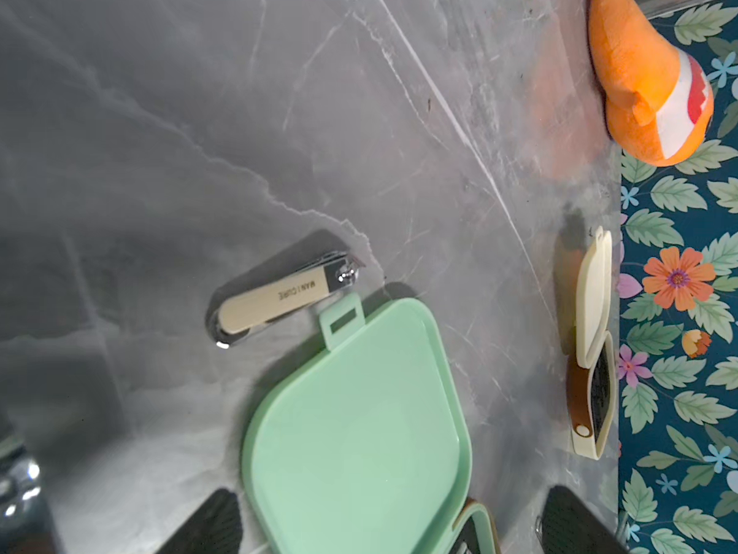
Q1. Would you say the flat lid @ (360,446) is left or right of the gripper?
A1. It's left for the flat lid @ (360,446).

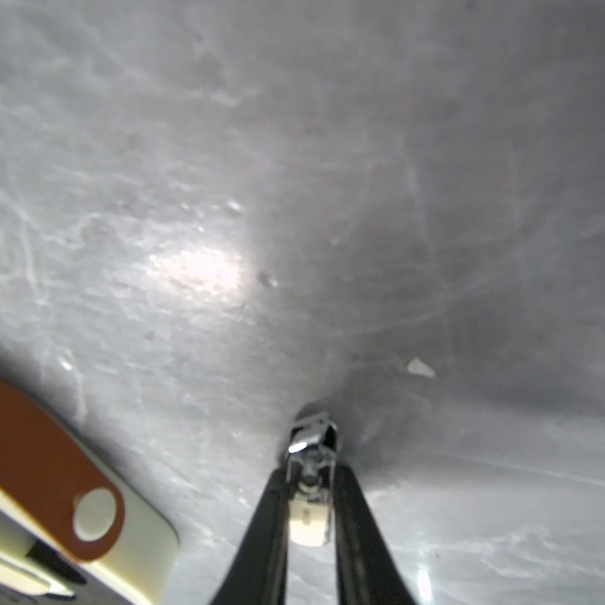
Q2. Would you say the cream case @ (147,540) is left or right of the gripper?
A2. It's left for the cream case @ (147,540).

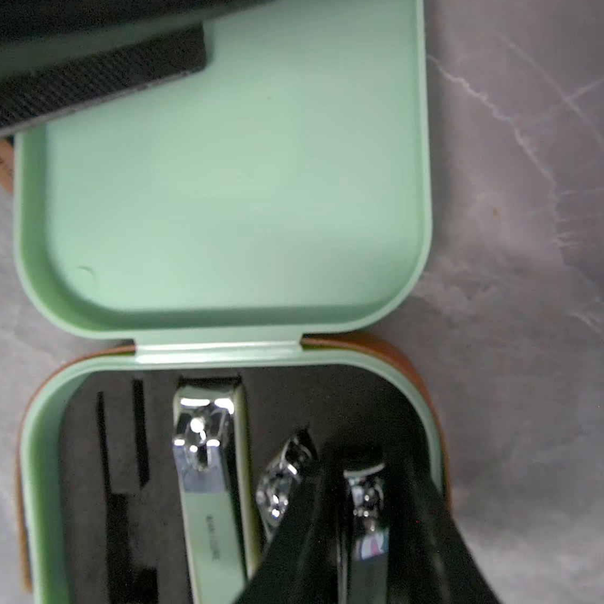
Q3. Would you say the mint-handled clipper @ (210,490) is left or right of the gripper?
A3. It's left for the mint-handled clipper @ (210,490).

